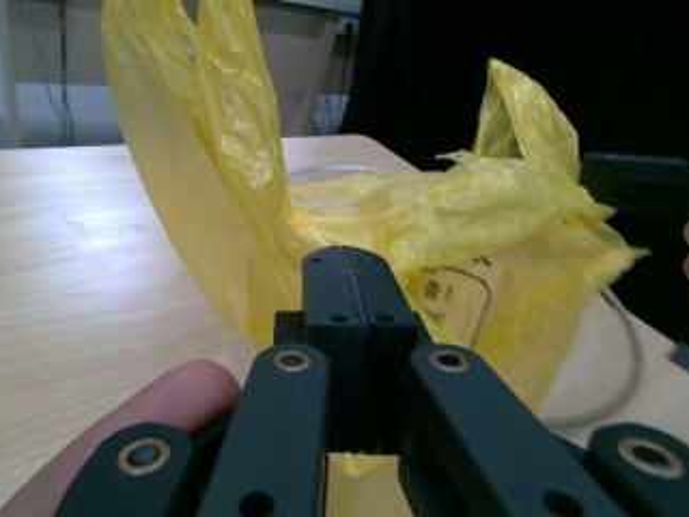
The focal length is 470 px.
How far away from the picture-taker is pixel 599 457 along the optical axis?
60mm

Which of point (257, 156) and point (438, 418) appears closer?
point (438, 418)

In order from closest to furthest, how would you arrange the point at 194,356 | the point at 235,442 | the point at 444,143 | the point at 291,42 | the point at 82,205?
the point at 235,442 → the point at 194,356 → the point at 82,205 → the point at 444,143 → the point at 291,42

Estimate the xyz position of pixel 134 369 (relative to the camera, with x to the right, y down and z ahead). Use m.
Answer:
(-0.138, 0.073, 0.295)

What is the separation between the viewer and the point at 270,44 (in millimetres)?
1792

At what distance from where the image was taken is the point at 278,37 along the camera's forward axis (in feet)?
5.90

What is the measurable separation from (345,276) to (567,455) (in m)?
0.06

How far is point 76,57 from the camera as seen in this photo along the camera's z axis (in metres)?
1.36

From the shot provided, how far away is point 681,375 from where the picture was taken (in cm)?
46.7

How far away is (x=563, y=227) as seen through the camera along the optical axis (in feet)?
0.72

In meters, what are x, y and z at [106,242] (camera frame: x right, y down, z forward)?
(-0.207, -0.014, 0.388)

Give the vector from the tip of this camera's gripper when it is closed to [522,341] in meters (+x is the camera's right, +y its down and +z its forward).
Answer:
(0.077, 0.028, 0.095)

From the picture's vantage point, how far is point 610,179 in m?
0.23

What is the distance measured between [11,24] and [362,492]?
1601 mm

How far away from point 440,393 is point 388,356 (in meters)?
0.02

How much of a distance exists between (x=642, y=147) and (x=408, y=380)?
3.966 feet

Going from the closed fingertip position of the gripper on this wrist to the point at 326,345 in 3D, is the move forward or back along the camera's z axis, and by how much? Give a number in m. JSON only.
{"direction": "back", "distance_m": 0.030}

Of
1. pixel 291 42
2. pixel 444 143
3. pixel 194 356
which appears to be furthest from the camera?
pixel 291 42

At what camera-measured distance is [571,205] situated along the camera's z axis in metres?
0.21

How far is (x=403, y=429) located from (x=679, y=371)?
500 mm

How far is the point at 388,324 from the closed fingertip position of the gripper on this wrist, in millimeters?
31

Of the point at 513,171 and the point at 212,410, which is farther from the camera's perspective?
the point at 513,171

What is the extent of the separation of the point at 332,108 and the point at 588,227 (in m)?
2.09

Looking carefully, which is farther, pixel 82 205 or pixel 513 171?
pixel 82 205

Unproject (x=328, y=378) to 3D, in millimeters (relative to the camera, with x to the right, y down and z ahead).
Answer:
(-3, 18, 70)

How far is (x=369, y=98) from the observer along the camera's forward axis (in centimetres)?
165.4

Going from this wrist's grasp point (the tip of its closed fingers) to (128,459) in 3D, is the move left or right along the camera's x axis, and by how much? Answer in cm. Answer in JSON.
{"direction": "left", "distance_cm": 2.5}
